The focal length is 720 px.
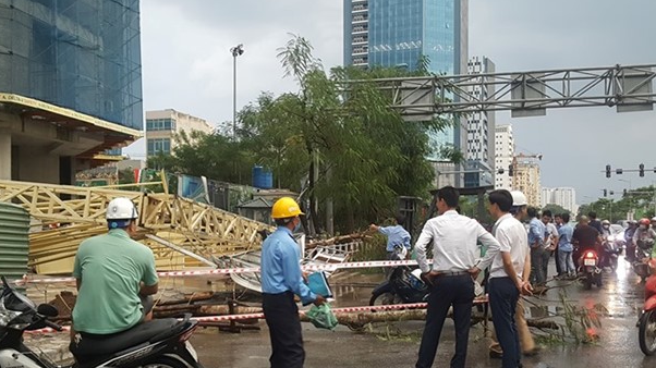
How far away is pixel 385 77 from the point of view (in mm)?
28431

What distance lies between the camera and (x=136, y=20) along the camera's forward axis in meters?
32.5

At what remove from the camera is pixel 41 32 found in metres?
26.4

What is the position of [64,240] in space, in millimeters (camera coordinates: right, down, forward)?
(-5250, 1124, 14475)

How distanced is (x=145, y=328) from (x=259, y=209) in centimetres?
2681

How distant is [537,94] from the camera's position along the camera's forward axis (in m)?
25.3

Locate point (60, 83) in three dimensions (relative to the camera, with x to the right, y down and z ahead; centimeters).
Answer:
(-969, -364, 2647)

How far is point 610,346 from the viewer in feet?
28.2

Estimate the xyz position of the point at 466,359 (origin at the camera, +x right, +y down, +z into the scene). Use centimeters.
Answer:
(153, 194, 788)

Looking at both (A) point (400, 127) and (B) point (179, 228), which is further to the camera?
(A) point (400, 127)

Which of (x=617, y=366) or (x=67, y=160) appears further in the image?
(x=67, y=160)

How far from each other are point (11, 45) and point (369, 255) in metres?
14.1

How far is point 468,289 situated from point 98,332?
3.17 m

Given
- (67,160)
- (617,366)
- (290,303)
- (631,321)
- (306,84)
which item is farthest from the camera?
(67,160)

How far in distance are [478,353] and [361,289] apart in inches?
332

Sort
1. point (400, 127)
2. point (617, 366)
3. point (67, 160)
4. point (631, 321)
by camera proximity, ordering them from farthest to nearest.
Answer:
point (67, 160) → point (400, 127) → point (631, 321) → point (617, 366)

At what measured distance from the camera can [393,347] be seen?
28.2 feet

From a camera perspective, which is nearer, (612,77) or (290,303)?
(290,303)

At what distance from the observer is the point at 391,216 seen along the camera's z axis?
27351 mm

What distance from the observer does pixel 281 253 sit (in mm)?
5682

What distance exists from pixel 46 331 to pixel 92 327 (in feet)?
11.0

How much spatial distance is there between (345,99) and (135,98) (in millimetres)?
11960

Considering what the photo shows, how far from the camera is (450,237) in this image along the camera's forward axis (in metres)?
6.48
